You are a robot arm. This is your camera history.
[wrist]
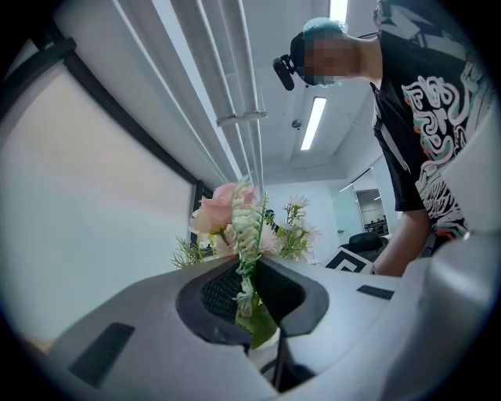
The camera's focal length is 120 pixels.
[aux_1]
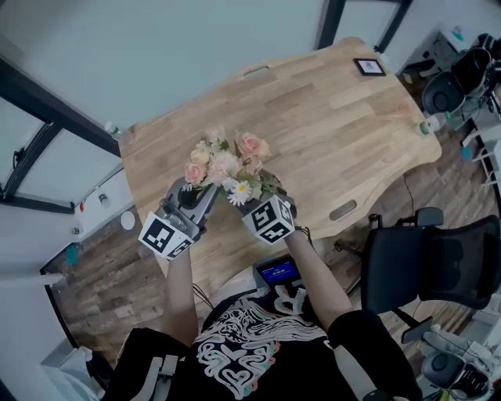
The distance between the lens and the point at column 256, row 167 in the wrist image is 1.62 metres.
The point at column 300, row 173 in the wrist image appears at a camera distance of 3.44 metres.
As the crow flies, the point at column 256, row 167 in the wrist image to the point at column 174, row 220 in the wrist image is 1.20 metres.
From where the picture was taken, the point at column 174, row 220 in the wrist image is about 1.03 metres away.
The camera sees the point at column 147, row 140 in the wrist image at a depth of 0.67 metres.
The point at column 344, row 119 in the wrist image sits 1.99 metres from the camera.
